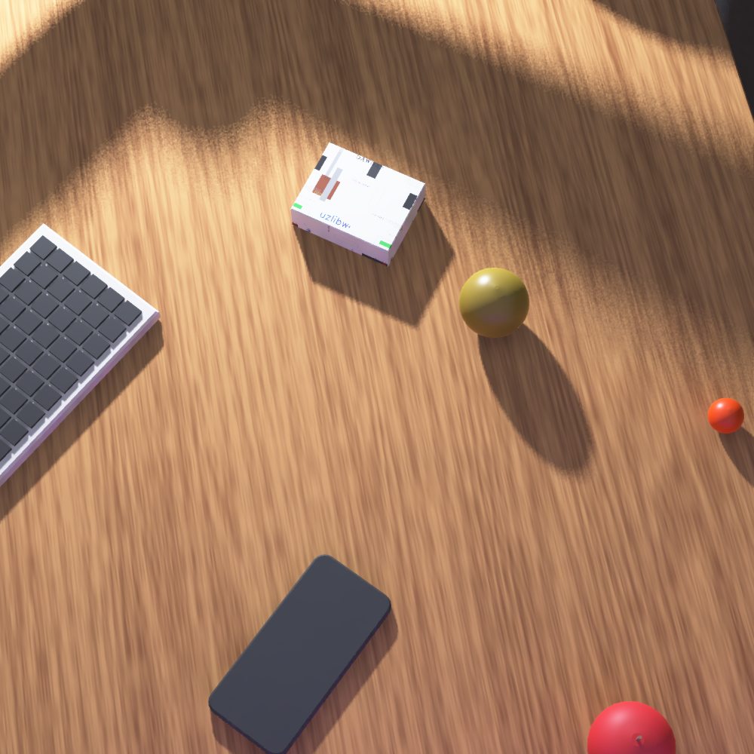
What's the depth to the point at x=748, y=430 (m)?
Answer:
1.22 meters
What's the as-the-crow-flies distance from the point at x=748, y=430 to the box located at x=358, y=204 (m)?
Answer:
0.37 meters
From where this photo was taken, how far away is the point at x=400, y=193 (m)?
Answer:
1.27 meters
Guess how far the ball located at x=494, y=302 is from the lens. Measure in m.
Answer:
1.20 meters
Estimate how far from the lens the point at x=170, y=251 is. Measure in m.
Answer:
1.28 meters
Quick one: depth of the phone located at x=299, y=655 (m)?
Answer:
1.14 meters
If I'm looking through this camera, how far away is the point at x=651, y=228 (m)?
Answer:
1.29 meters
